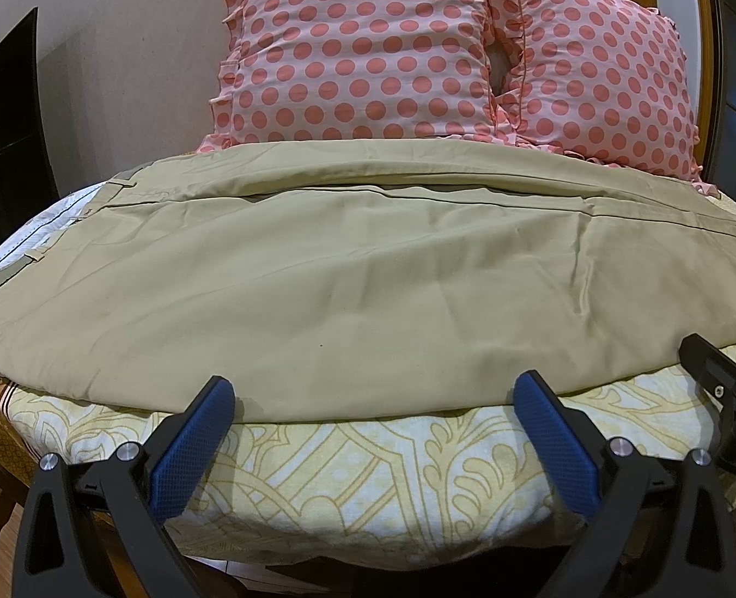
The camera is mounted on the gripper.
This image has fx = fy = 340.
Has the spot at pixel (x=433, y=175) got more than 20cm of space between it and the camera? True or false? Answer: True
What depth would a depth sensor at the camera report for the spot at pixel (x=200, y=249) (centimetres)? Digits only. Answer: 17.7
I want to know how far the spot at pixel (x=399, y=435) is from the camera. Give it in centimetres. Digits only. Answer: 10.3
